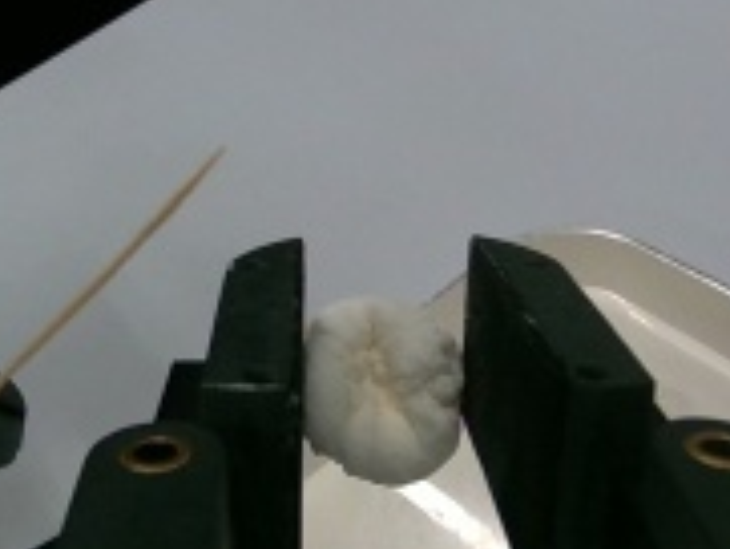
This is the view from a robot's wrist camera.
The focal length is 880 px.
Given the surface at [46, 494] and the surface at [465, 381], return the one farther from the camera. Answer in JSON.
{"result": "surface at [46, 494]"}
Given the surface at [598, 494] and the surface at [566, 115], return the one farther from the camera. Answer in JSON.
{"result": "surface at [566, 115]"}
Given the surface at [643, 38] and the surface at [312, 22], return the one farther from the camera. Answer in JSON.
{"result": "surface at [312, 22]"}
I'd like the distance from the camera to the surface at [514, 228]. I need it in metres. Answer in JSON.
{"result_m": 0.293}
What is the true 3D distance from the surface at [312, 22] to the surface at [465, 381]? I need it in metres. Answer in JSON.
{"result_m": 0.367}
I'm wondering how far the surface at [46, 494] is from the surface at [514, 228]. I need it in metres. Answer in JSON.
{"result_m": 0.172}
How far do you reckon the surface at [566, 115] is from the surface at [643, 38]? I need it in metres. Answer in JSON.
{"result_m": 0.051}
